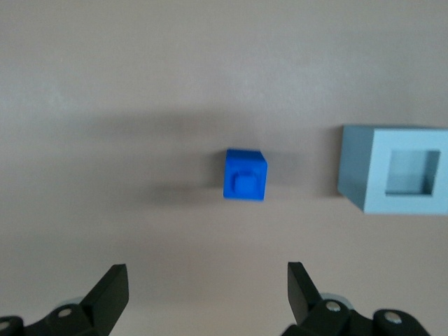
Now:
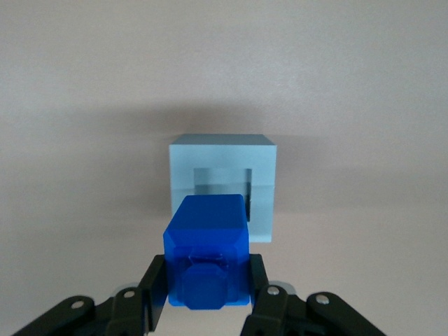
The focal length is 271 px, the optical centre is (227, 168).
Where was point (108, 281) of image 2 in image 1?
[261, 259]
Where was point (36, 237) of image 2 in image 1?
[203, 218]
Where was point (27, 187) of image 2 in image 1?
[202, 173]
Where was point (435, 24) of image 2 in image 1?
out of view
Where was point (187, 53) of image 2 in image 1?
[355, 58]
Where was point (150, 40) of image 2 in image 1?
[324, 46]
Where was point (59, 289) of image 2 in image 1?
[217, 265]
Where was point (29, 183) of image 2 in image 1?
[204, 170]
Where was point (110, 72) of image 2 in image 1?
[287, 74]
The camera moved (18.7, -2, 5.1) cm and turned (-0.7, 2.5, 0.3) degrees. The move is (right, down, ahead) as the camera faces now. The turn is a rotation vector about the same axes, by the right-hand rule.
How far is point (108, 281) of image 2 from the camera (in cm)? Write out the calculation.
Match in image 1: (261, 259)
Lens distortion: small
With the camera's turn undone = (261, 259) rotated by (0.7, -2.5, -0.3) degrees = (249, 255)
Disparity in x = 249 - 108 = 141 px
Pixels from centre = 249 - 227 = 22 px
Depth = (focal length * move right - pixels from centre * move ahead) / disparity = (271 * 18.7 - 22 * 5.1) / 141 = (5067.7 - 112.2) / 141 = 4955.5 / 141 = 35.1 cm
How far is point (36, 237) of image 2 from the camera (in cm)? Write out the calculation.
Match in image 1: (203, 218)
Lens distortion: small
With the camera's turn undone = (203, 218) rotated by (0.7, -2.5, -0.3) degrees = (191, 215)
Disparity in x = 191 - 36 = 155 px
Pixels from centre = 191 - 227 = -36 px
Depth = (focal length * move right - pixels from centre * move ahead) / disparity = (271 * 18.7 - (-36) * 5.1) / 155 = (5067.7 - (-183.6)) / 155 = 5251.3 / 155 = 33.9 cm
